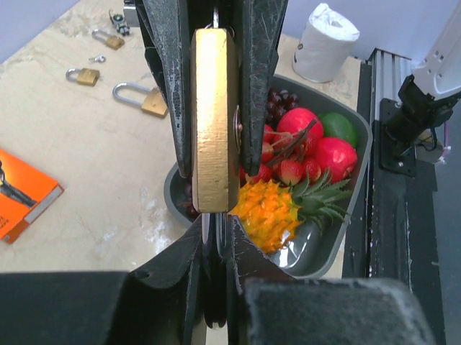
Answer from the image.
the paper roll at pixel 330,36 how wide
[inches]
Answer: 4.2 in
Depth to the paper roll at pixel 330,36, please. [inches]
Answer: 21.7 in
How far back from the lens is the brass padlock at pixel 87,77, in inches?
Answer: 21.1 in
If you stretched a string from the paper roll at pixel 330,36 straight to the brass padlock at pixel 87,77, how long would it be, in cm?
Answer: 48.1 cm
